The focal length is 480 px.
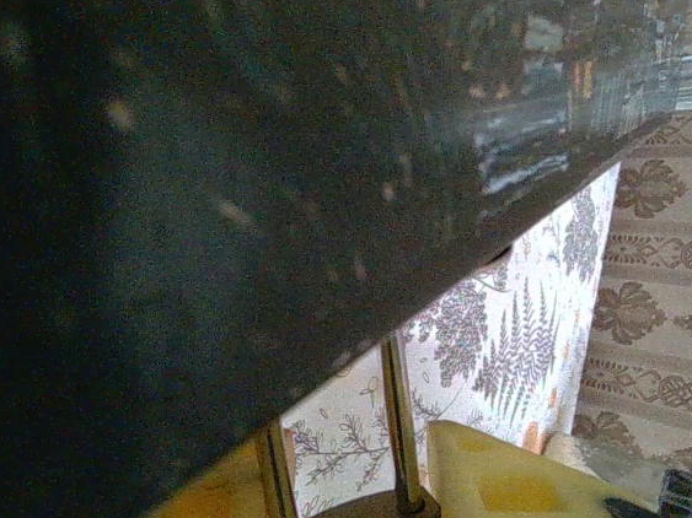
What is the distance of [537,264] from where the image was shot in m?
0.321

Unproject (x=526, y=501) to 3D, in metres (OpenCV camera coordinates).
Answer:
(0.027, 0.037, 0.070)

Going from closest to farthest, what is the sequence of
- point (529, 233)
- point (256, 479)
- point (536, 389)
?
point (256, 479), point (529, 233), point (536, 389)

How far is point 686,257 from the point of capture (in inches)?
19.25

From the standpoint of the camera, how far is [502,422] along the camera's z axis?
302mm

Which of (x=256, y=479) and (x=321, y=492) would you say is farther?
(x=321, y=492)

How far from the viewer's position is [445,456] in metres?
0.074

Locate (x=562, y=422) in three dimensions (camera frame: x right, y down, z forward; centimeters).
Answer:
(19.6, 14.9, 42.7)

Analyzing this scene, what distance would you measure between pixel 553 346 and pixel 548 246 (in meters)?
0.090

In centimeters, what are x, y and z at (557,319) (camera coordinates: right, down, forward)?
(16.7, 4.8, 37.6)

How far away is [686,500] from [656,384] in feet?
0.565

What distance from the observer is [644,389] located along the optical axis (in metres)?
0.479

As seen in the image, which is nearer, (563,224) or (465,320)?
(465,320)

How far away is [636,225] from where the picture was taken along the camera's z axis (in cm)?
52.6

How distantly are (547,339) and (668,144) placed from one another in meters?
0.326

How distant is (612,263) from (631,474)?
25.3 centimetres

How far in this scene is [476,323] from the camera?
0.830 ft

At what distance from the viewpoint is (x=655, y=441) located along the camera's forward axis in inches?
18.17

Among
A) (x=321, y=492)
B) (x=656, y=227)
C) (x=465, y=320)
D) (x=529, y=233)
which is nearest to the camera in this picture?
(x=321, y=492)

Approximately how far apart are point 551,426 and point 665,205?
0.945 feet

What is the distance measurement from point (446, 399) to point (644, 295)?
38.0cm

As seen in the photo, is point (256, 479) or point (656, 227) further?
point (656, 227)

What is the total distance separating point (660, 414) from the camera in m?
0.465
